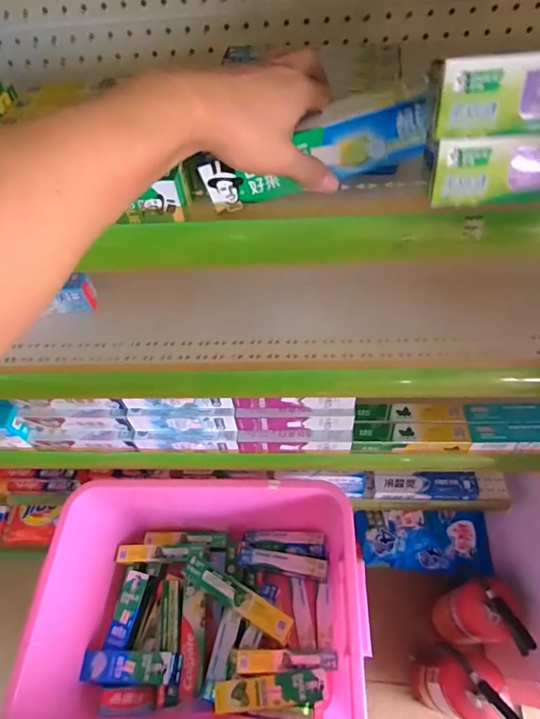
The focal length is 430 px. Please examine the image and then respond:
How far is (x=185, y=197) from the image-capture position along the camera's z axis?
0.37 metres

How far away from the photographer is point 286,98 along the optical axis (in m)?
0.30

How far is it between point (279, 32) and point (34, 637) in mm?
968

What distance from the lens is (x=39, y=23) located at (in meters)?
0.55

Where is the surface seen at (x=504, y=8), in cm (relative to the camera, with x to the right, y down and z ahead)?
(28.3, -42.4, 52.1)

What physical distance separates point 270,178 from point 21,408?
2.105 feet

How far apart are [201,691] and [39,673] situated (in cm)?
28.5

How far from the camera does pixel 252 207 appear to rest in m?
0.39

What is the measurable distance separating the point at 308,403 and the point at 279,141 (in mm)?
477

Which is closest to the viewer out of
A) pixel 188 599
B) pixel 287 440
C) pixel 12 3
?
pixel 12 3

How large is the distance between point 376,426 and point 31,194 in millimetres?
662

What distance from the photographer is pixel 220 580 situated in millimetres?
847

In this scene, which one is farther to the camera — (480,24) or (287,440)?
(287,440)

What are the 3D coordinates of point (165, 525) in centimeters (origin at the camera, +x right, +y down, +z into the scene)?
(-24.5, 38.7, 100.7)

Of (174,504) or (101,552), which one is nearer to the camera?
(101,552)

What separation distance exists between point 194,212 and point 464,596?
1.07 m

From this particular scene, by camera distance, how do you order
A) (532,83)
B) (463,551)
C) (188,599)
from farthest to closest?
(463,551)
(188,599)
(532,83)

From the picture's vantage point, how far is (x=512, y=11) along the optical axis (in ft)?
1.72

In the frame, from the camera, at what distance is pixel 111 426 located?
0.78 meters

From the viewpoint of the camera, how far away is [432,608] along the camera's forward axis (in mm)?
1218

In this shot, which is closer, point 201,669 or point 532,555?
point 201,669

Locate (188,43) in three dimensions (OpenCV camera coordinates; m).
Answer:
(-0.105, -0.410, 0.560)

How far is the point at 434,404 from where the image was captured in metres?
0.79
